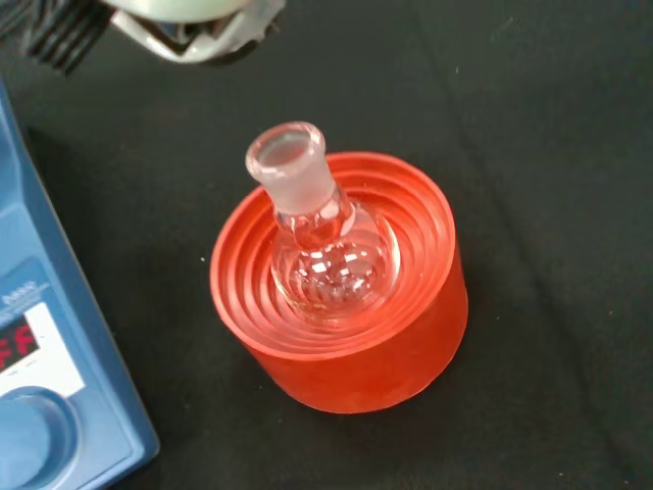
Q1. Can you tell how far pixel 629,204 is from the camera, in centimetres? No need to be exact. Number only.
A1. 27

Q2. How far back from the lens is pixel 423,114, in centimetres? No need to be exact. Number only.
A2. 32

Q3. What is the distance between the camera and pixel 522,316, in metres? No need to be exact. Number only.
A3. 0.25

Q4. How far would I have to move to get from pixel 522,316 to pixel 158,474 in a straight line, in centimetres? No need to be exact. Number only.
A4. 16

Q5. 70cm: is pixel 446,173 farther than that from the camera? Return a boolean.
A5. false

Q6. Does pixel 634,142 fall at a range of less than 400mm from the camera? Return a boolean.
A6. true

